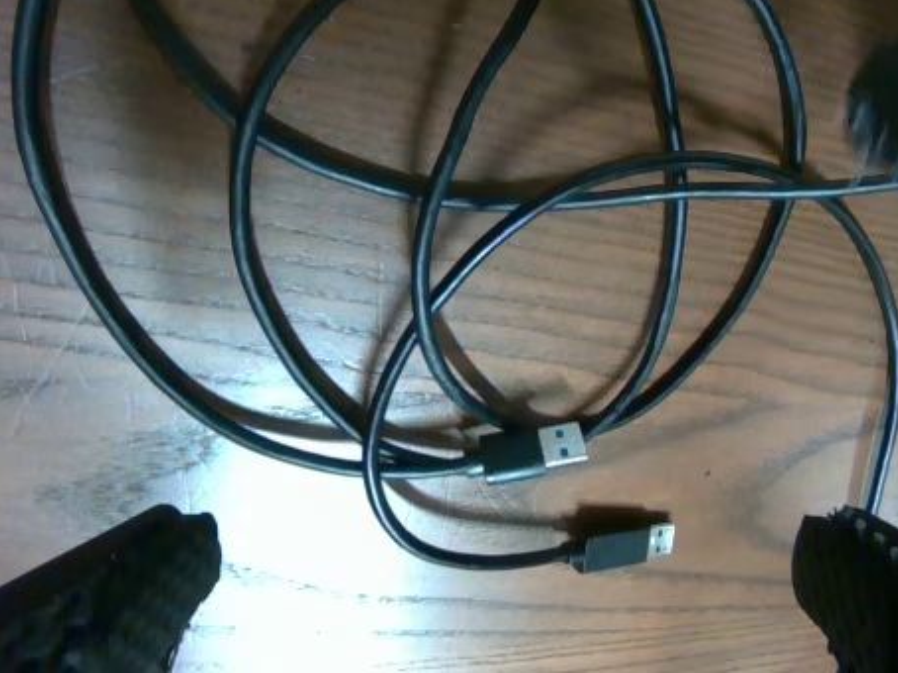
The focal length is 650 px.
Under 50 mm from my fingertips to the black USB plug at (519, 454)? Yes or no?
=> No.
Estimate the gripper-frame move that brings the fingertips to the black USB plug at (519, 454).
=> 4 mm to the right, 44 mm down and 78 mm forward.
